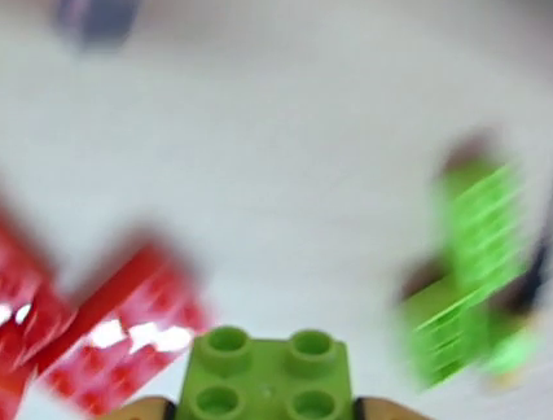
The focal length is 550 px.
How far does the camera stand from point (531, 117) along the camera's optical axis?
0.246 m

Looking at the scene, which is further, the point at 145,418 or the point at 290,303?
the point at 290,303

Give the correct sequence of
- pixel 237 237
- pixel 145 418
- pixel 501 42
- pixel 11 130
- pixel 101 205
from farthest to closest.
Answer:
pixel 501 42
pixel 237 237
pixel 101 205
pixel 11 130
pixel 145 418

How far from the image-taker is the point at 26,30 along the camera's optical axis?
144 millimetres

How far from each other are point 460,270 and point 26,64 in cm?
19.8

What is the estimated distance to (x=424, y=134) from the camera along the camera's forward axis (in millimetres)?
220

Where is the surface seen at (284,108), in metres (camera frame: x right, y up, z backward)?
(0.003, 0.035, -0.189)

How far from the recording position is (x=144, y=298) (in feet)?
0.567

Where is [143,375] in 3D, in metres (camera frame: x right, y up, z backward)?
(-0.046, -0.059, -0.182)

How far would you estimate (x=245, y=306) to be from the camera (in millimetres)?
213

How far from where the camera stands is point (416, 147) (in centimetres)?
22.0

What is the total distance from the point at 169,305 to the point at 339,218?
0.078m

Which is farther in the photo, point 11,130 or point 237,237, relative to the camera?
point 237,237

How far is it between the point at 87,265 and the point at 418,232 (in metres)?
0.141

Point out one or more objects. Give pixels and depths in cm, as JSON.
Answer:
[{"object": "small green lego", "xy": [262, 394], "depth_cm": 9.4}]

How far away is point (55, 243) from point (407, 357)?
0.181m

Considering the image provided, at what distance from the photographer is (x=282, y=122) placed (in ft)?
0.627

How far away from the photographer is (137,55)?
0.531ft
